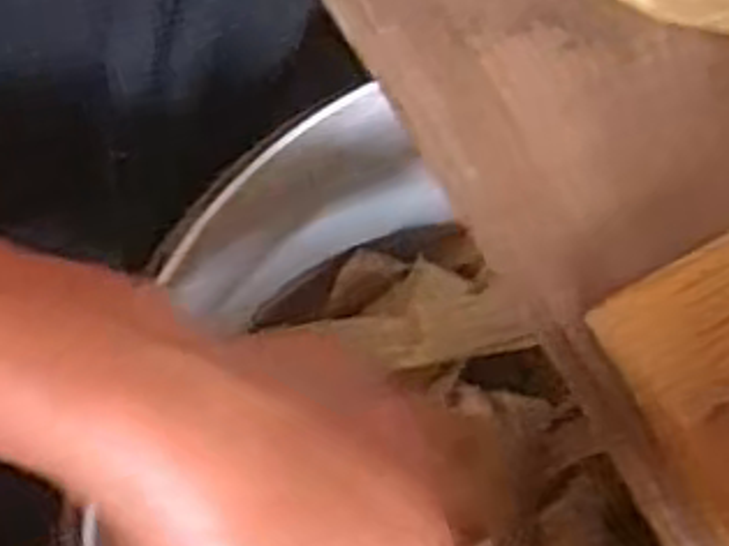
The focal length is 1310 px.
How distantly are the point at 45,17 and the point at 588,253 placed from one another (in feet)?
0.537

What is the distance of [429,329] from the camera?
0.563 metres

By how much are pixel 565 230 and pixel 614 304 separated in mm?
30

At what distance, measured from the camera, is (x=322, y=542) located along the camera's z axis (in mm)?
306

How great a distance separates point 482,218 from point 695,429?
0.083 meters

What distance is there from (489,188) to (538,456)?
20.5cm

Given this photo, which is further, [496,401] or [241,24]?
[496,401]

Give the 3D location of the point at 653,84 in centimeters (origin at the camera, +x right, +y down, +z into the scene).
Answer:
(8.4, -5.5, 38.8)

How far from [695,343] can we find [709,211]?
0.149 ft

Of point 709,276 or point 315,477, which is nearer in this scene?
point 315,477

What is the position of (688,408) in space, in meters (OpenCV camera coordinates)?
(0.084, 0.035, 0.348)

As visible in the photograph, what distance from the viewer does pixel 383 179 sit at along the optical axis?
51.3 cm

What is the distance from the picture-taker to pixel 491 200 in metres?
0.380

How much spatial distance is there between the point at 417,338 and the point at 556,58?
19.6 cm

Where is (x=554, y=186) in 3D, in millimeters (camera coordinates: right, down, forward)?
(54, -25, 380)

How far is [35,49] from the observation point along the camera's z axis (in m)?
0.343

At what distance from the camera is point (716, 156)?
1.258 feet

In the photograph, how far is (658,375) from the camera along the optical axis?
1.155ft

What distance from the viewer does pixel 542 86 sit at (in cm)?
38.8

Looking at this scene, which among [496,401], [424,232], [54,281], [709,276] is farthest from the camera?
[424,232]

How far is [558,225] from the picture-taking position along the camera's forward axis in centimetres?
37.8

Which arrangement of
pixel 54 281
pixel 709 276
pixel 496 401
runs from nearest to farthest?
1. pixel 54 281
2. pixel 709 276
3. pixel 496 401

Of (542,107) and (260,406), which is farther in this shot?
(542,107)
